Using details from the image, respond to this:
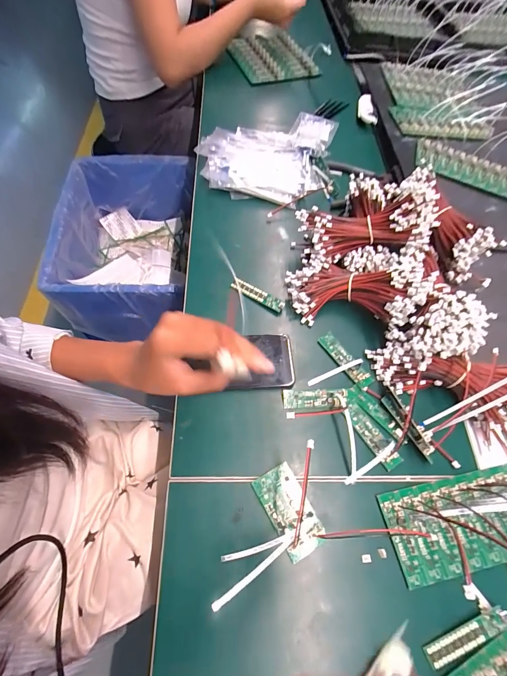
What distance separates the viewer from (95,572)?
35.7cm

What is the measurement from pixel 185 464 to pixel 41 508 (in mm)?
165

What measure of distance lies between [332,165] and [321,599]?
612 mm

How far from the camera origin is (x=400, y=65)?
0.691 metres

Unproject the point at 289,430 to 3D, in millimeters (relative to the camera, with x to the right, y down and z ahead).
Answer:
(41, 108, 351)

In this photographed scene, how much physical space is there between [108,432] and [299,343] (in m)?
0.308

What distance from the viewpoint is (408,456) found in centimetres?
34.8

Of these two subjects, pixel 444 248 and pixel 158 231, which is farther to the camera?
pixel 158 231

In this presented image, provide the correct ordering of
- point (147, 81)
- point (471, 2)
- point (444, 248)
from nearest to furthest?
point (444, 248) < point (147, 81) < point (471, 2)

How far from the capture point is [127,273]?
2.485 feet

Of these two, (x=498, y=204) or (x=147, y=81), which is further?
(x=147, y=81)

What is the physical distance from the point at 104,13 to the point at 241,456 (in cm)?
88.4

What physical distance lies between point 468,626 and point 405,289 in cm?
33.7

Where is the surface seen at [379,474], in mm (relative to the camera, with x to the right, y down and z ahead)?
(139, 153, 341)

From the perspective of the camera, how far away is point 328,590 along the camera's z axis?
290mm

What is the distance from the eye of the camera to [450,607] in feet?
0.937

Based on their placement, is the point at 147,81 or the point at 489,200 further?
the point at 147,81

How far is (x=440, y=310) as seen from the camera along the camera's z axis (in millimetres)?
361

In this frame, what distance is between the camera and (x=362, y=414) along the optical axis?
0.367 meters

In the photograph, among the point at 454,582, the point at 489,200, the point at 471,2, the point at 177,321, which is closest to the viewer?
the point at 177,321

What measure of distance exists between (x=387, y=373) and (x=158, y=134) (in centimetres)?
79.3

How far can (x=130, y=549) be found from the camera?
366 mm

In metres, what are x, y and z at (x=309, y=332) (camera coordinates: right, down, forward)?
(0.075, -0.007, 0.418)
